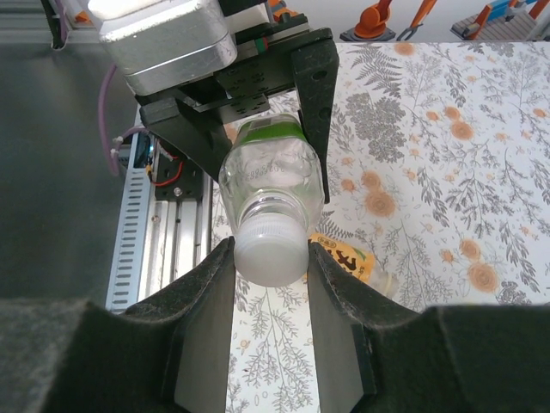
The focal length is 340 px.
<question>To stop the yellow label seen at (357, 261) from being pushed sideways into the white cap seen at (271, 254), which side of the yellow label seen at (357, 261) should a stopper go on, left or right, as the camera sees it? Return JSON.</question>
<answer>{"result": "left"}</answer>
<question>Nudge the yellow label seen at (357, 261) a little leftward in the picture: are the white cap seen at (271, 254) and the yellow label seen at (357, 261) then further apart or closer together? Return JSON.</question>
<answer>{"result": "closer together"}</answer>
